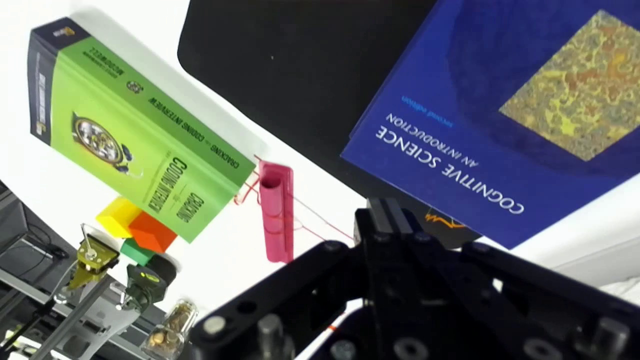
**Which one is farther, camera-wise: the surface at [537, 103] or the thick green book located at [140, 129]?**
the thick green book located at [140, 129]

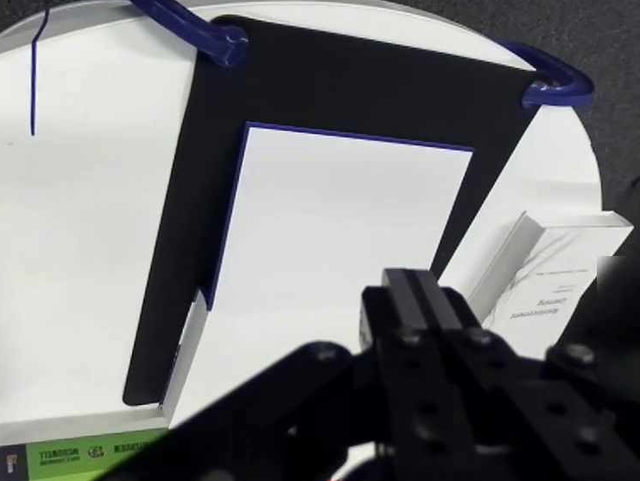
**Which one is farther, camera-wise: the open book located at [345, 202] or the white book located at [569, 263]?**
the white book

